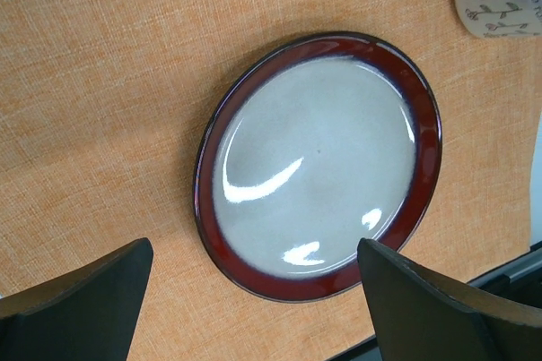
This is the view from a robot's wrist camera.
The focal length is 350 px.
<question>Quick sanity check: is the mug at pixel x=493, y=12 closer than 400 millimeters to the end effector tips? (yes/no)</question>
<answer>yes</answer>
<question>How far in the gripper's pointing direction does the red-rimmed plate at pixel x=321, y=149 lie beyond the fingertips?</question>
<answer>11.3 centimeters</answer>
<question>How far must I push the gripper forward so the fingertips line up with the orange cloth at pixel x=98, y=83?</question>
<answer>9.6 centimeters</answer>
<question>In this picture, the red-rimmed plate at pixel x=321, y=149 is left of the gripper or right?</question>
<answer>right</answer>
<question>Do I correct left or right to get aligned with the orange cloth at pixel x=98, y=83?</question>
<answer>left</answer>
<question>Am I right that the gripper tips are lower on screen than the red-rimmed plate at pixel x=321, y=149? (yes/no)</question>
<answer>yes</answer>
